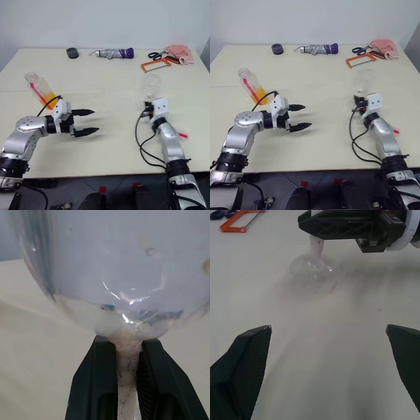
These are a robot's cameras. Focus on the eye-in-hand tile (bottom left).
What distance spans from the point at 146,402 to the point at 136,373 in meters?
0.01

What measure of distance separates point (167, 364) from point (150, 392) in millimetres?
12

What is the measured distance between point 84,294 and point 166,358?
62mm

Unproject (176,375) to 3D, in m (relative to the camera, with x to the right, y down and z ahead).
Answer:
(0.025, 0.021, 0.066)

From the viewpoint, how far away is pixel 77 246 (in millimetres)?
123

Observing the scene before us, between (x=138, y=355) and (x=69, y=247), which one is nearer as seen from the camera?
(x=138, y=355)

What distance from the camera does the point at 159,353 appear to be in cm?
7.2

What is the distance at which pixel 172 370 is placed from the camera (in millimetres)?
67

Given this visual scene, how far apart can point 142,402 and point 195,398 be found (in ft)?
0.06

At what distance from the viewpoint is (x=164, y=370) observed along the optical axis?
0.07 metres

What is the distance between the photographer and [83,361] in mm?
70

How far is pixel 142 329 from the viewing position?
0.08 meters

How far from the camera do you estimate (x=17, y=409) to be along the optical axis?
158 mm

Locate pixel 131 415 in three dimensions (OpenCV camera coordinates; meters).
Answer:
(0.012, 0.047, 0.087)

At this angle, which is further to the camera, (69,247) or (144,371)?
(69,247)

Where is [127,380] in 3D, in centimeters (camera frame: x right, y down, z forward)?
(0.9, 2.7, 7.8)

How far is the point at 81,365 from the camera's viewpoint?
2.70 inches

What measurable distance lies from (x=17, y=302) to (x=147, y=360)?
0.36 metres

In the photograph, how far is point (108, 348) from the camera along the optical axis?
0.07 metres
